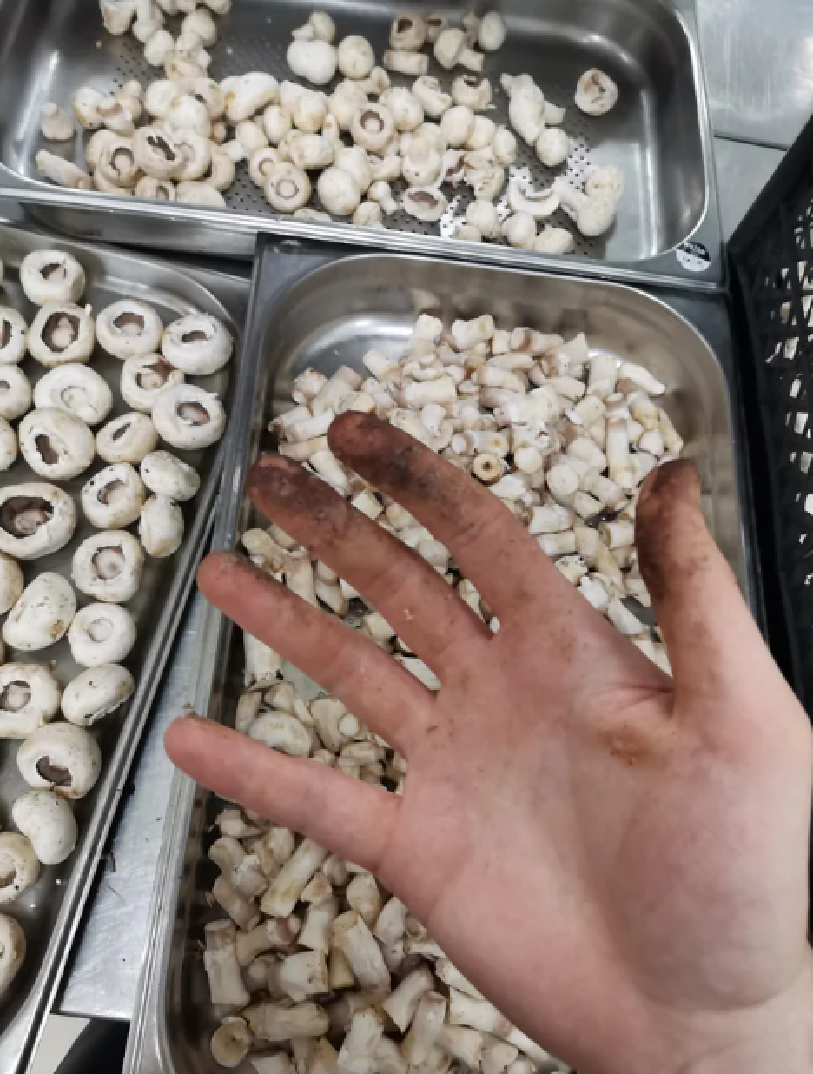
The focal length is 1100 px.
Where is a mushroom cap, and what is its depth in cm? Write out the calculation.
Pixel: (61, 760)
Edge pixels: (18, 751), (99, 769)
Apparent size = √((99 - 18)² + (769 - 751)²) = 83 px
Real size ≈ 4.6 cm
Depth = focal length × real size / apparent size = 1100 × 4.6 / 83 = 61.0 cm
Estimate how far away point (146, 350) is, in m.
0.714
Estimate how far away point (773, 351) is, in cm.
70.3
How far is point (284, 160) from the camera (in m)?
0.799
